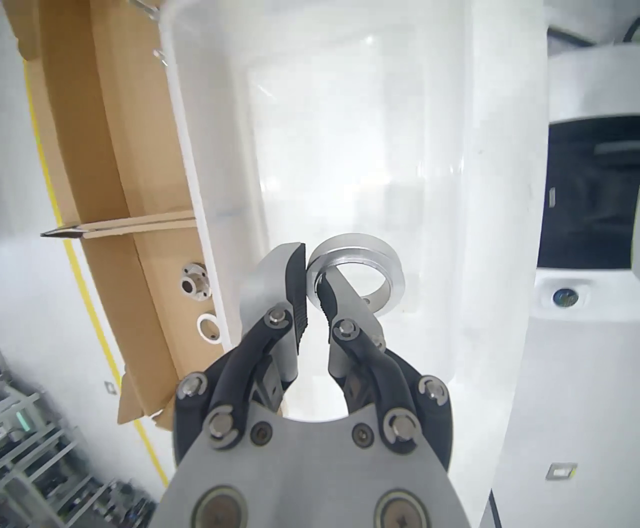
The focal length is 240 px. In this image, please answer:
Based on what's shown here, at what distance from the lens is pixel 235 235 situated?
9.17 inches

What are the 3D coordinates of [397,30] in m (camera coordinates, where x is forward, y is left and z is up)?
(0.194, -0.074, 0.206)

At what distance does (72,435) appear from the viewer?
2.455 meters

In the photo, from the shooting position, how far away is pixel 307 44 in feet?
0.713

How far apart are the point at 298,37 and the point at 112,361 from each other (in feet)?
7.606

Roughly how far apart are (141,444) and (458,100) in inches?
117.93

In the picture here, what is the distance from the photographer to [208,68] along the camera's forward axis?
0.636 feet

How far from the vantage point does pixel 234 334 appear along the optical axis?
232 mm

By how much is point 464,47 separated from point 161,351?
549mm

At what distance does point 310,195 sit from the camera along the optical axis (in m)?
0.257

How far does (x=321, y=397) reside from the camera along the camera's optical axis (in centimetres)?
33.1

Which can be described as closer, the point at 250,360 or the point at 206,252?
the point at 250,360

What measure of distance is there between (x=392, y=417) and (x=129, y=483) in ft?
12.867

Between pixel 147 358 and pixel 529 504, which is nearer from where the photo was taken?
pixel 147 358

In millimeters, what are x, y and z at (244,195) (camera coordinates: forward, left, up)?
(248, 71, 75)

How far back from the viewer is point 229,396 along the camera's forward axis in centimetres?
6.7

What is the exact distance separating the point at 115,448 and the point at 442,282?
340.8cm

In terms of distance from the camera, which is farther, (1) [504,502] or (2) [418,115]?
(1) [504,502]

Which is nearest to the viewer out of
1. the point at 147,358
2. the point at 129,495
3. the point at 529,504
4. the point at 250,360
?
the point at 250,360

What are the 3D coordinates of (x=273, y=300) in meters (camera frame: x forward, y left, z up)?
(0.095, 0.015, -0.013)

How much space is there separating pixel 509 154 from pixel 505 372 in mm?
219

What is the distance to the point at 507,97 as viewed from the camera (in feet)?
0.607

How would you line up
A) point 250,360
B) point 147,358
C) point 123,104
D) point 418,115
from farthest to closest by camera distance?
point 147,358, point 123,104, point 418,115, point 250,360
